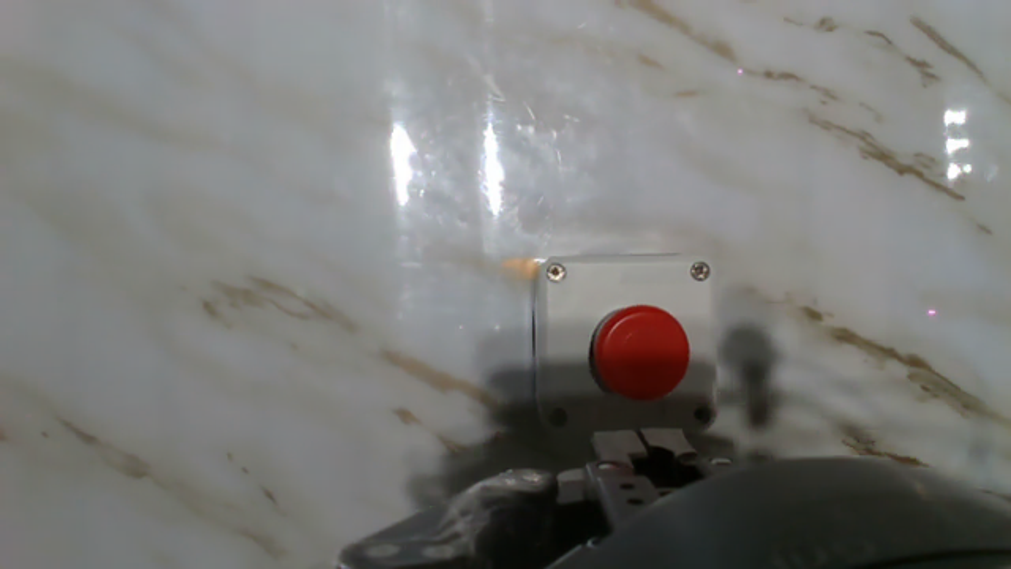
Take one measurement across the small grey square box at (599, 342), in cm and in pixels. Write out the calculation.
Real size ~ 7.2 cm
Edges: (534, 344), (714, 341)
Apparent size = sqrt((714 - 534)**2 + (344 - 341)**2) = 180 px
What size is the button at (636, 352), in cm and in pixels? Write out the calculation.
Real size ~ 3.6 cm
Edges: (591, 352), (689, 352)
Apparent size = 689 - 591 = 98 px
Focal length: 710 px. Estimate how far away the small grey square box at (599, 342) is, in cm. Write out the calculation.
Distance from the camera = focal length * real size / apparent size = 710 * 7.2 / 180 = 28.4 cm
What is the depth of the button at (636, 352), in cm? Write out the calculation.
Distance from the camera = focal length * real size / apparent size = 710 * 3.6 / 98 = 26.1 cm
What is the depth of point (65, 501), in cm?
34.9
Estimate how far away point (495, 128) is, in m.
0.352
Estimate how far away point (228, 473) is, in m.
0.353
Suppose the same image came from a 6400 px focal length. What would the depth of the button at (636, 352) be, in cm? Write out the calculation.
Distance from the camera = focal length * real size / apparent size = 6400 * 3.6 / 98 = 235.1 cm
